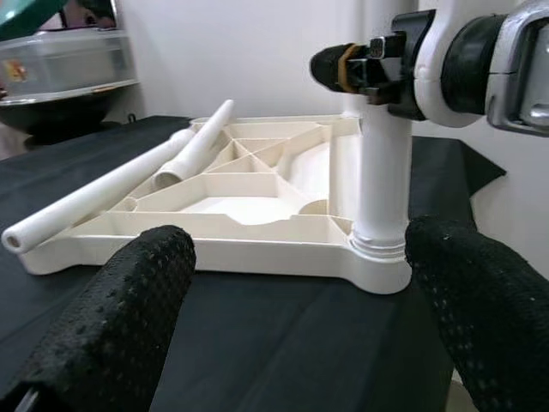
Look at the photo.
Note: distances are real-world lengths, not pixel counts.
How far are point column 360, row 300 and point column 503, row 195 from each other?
Around 492 millimetres, point to point.
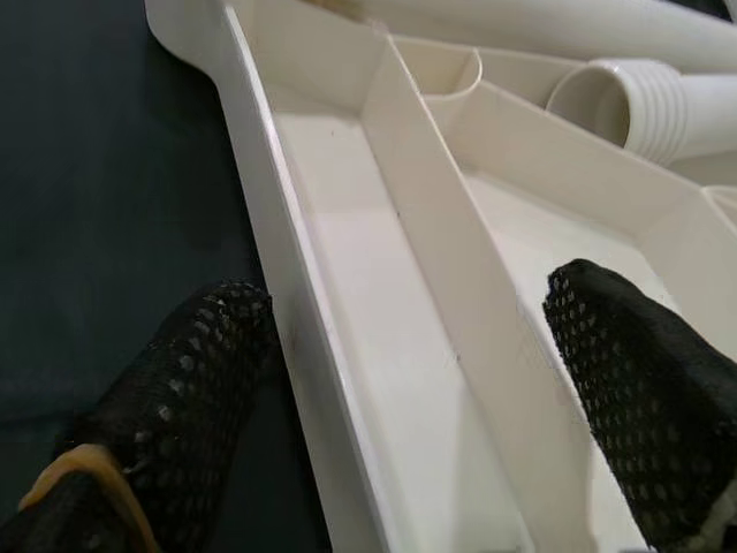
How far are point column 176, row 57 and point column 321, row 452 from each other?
Around 146 millimetres, point to point.
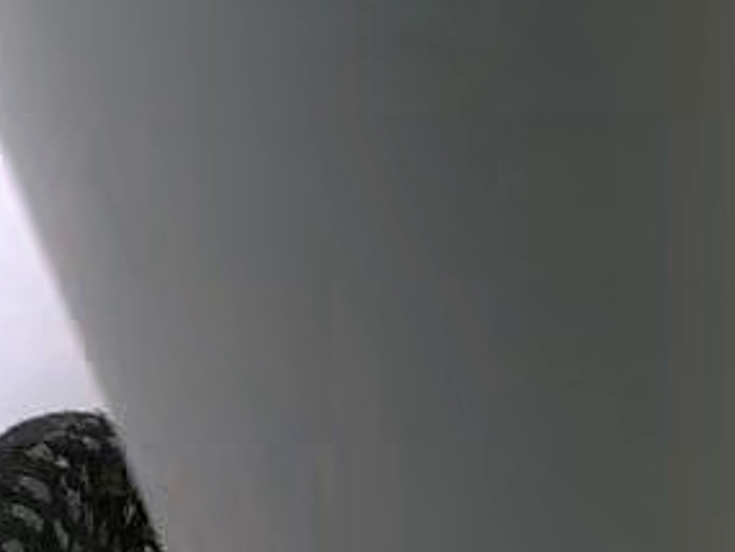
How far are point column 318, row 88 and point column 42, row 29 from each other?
Around 14 millimetres, point to point.
